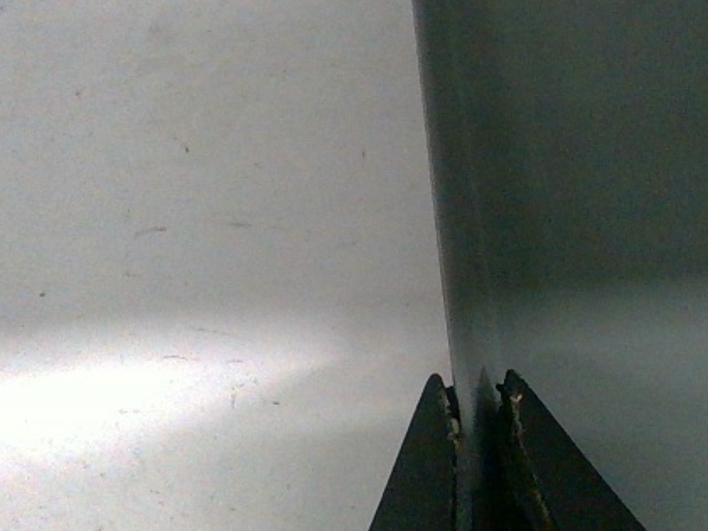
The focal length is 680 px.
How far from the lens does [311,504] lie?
4.31 inches

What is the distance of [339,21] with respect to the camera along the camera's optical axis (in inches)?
6.44

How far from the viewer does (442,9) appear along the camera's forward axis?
15.5cm

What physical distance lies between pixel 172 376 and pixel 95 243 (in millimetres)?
34

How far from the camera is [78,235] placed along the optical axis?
14.0 centimetres

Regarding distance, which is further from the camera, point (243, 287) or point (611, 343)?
point (243, 287)

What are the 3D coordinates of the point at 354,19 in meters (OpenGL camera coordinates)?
(0.000, 0.060, -0.163)

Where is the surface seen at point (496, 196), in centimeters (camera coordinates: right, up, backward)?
(2.8, 1.4, -13.2)

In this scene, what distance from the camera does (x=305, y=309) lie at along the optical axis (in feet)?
0.411

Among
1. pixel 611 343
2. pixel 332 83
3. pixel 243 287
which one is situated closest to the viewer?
pixel 611 343

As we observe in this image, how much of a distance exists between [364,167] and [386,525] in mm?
82

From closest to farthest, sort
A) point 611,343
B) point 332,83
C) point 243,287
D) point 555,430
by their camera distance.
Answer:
point 555,430
point 611,343
point 243,287
point 332,83

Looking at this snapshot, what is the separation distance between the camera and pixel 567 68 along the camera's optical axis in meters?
0.145

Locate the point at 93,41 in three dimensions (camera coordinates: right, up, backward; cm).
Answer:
(-6.3, 5.5, -16.9)

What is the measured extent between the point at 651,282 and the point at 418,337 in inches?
1.71

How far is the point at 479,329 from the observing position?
0.390ft

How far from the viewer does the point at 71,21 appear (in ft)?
0.569

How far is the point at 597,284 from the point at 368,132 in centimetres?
5.6

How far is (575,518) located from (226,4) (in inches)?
5.88

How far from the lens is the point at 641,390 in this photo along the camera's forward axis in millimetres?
103

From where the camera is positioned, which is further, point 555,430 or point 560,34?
point 560,34

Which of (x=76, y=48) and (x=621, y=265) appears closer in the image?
(x=621, y=265)
